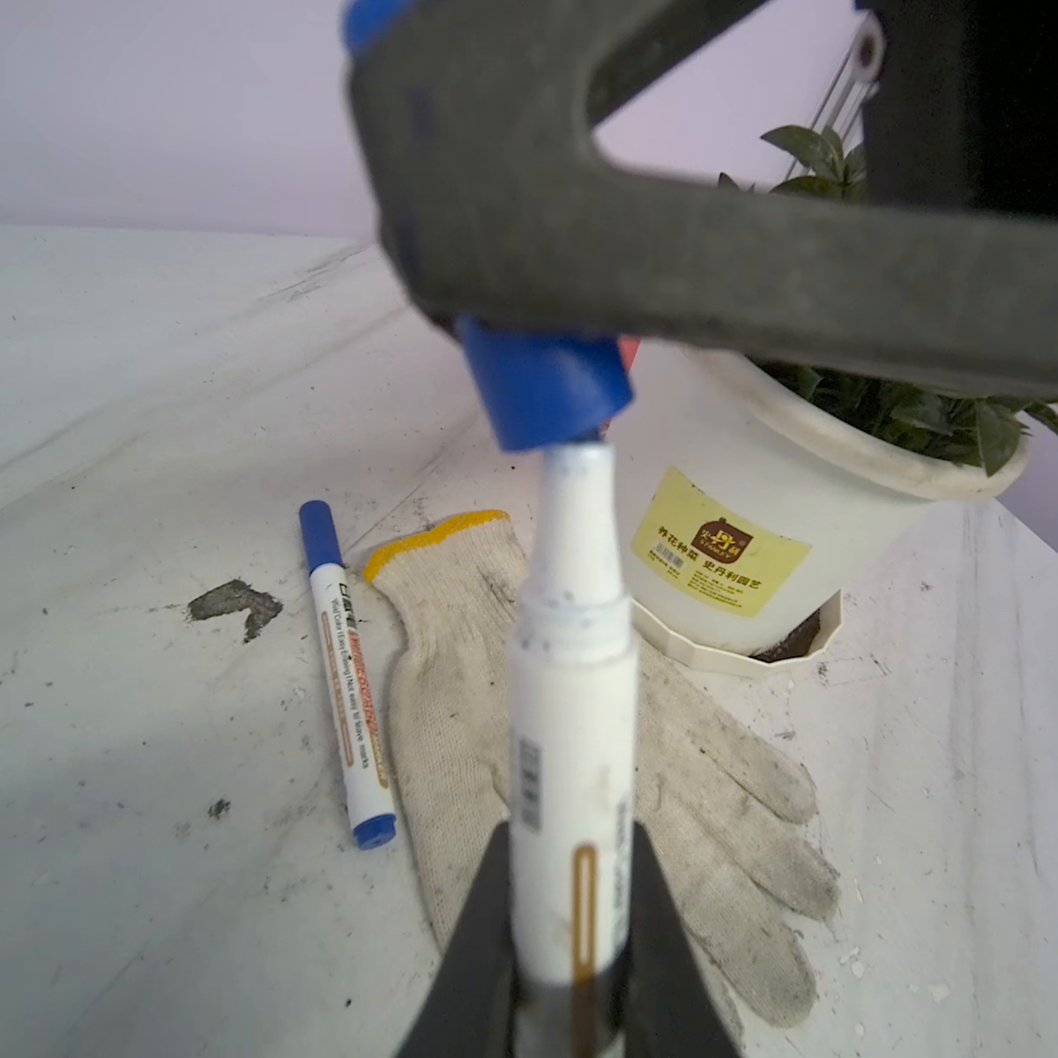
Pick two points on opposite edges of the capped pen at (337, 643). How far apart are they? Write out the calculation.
Real size: about 13.8 cm
Endpoints: (309, 501), (378, 845)
Size in pixels = sqrt((378 - 309)^2 + (845 - 501)^2) = 351 px
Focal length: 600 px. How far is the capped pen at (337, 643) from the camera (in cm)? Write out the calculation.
Distance from the camera = focal length * real size / size in pixels = 600 * 13.8 / 351 = 23.6 cm
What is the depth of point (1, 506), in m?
0.230
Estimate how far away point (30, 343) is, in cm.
28.3
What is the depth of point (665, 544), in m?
0.257
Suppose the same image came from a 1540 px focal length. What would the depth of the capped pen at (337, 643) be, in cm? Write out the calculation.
Distance from the camera = focal length * real size / size in pixels = 1540 * 13.8 / 351 = 60.5 cm
